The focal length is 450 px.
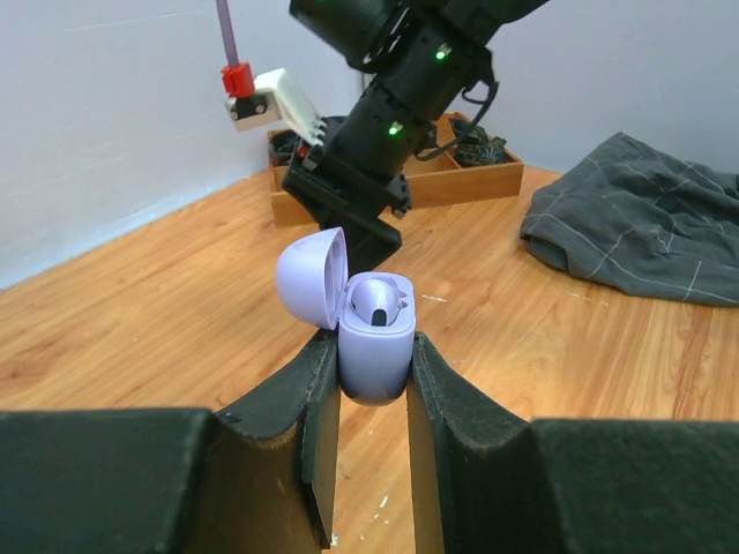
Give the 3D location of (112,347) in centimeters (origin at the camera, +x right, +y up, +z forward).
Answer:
(-25.2, -6.4, 42.6)

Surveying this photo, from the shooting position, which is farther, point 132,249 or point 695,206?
point 132,249

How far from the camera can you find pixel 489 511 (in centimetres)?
4.8

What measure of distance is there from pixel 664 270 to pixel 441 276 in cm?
22.8

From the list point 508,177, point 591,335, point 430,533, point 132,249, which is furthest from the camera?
point 508,177

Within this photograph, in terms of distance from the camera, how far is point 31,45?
483 millimetres

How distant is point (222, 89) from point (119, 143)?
0.586 ft

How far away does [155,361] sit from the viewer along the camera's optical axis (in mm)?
410

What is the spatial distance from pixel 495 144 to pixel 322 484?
0.61 m

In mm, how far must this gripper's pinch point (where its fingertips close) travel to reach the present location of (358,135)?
216

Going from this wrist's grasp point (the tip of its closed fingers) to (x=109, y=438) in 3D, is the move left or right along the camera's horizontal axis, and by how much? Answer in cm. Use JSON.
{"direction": "left", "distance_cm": 1.9}

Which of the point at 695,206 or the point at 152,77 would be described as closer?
the point at 695,206

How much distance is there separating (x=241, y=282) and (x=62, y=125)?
0.29 metres

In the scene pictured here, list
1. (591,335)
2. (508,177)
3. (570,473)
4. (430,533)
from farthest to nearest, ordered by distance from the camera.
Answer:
1. (508,177)
2. (591,335)
3. (430,533)
4. (570,473)

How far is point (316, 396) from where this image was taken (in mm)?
90

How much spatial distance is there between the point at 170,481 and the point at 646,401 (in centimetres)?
40.0

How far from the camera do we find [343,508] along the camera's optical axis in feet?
0.97

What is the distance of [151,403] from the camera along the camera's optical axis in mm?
371

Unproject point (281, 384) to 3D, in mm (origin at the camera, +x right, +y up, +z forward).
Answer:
(-20, -22, 94)

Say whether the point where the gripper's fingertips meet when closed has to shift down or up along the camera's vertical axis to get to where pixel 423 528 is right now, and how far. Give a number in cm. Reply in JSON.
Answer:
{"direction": "down", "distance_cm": 2.8}

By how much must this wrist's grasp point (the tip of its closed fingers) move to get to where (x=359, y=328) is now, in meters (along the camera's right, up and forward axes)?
(-0.003, 0.007, -0.037)

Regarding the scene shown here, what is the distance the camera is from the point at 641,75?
64.4cm

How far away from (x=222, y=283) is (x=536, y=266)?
35.4 cm

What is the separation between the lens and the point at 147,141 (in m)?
0.62

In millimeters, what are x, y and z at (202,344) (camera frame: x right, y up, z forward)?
(-165, -60, 426)

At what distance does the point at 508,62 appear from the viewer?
29.43 inches
